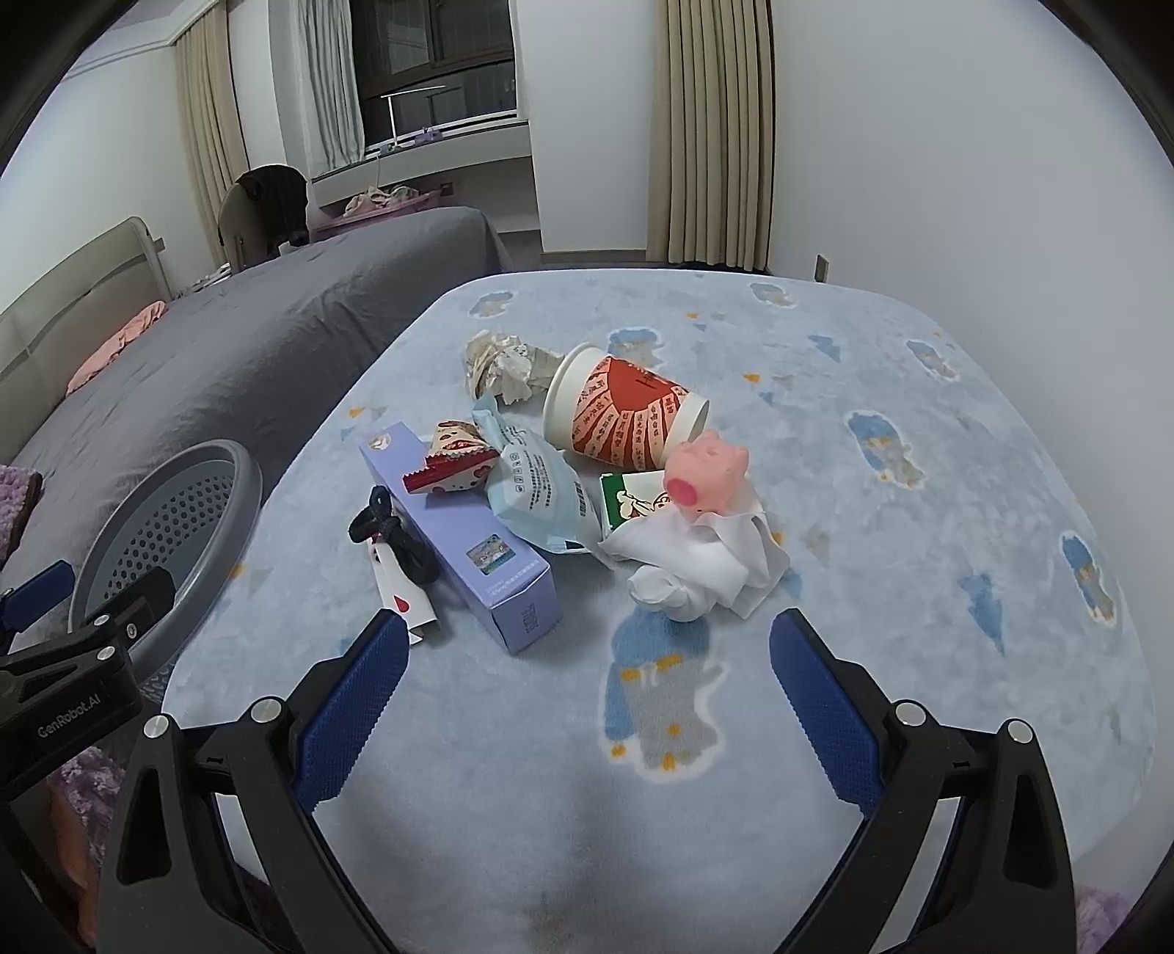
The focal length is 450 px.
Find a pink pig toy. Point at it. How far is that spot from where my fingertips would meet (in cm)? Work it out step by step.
Where the fingertips would meet: pixel (593, 625), depth ≈ 12.9 cm
Pink pig toy: pixel (706, 468), depth ≈ 19.7 cm
Ahead = object depth - fingertip depth = 19.7 - 12.9 = 6.8 cm
Right of the fingertips ≈ 5.1 cm
Down from the fingertips ≈ -5.1 cm
Total distance = √(ahead² + right² + down²) = √(6.8² + 5.1² + (-5.1)²) = 9.9 cm
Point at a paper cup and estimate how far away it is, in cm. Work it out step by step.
Location: (613, 412)
Edge pixels: (603, 461), (643, 368)
Apparent span = √((643 - 603)² + (461 - 368)²) = 101 px
Real span ≈ 5.8 cm
Depth = focal length × real span / apparent span = 450 × 5.8 / 101 = 25.8 cm
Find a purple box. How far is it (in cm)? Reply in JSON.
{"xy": [499, 574], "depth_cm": 17.8}
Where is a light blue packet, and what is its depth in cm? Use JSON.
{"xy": [536, 492], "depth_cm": 20.3}
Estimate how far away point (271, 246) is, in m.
1.501
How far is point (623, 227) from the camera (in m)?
1.813
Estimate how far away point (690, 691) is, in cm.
18.1
